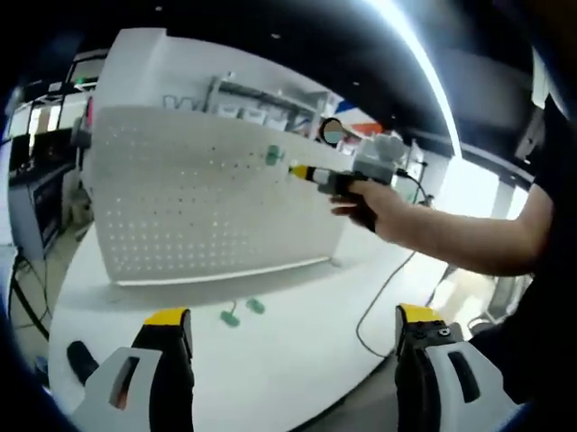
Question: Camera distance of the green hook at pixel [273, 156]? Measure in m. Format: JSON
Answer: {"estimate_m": 0.392}

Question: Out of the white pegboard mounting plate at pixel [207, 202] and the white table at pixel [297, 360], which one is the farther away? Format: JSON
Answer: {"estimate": "white pegboard mounting plate"}

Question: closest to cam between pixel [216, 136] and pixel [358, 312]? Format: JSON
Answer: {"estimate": "pixel [216, 136]"}

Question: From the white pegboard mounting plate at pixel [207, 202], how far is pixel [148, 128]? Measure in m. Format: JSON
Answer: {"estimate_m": 0.189}

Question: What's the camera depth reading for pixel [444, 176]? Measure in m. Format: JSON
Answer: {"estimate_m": 4.027}

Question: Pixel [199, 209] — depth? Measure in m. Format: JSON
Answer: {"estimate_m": 0.347}

